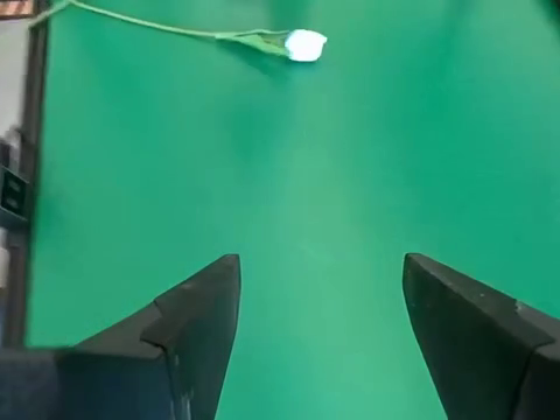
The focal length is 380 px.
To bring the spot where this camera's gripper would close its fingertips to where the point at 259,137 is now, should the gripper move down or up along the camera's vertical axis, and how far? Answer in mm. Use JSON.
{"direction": "up", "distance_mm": 102}

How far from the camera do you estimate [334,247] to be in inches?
15.55

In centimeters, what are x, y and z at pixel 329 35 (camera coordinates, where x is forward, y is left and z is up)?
(50.7, -6.7, 23.5)

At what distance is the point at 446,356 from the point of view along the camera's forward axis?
0.089 metres

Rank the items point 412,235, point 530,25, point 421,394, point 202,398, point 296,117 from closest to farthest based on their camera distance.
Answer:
point 202,398
point 421,394
point 412,235
point 296,117
point 530,25

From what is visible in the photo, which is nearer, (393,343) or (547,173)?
(393,343)

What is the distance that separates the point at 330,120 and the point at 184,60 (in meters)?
0.200

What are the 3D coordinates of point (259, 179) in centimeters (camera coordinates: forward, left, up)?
(42.1, 2.2, 3.4)

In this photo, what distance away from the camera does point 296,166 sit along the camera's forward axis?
16.91 inches

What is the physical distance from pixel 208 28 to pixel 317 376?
1.442 ft

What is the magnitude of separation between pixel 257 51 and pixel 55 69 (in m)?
0.249

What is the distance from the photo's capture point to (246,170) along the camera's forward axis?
1.392 feet

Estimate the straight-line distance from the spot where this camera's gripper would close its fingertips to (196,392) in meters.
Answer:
0.050

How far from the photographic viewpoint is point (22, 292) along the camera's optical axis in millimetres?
364

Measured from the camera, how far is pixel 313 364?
1.151 ft

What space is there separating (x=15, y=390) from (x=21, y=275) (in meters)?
0.404

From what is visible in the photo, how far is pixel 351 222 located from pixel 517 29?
39.4cm

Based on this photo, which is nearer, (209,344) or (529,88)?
(209,344)

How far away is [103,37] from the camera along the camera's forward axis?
48.9cm

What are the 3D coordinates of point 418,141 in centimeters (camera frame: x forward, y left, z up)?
(44.8, -16.5, 8.1)

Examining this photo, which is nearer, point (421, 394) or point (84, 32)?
point (421, 394)

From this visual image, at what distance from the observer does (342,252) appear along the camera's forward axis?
39.3 cm

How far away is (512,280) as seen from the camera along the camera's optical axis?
389 millimetres

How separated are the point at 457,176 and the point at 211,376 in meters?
0.421

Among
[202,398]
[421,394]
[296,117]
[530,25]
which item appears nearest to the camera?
[202,398]

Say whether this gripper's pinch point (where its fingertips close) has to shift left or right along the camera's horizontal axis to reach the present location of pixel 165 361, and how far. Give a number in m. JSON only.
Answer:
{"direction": "left", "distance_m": 0.030}

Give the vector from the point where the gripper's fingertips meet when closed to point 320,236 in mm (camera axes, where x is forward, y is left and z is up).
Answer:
(290, -29, -10)
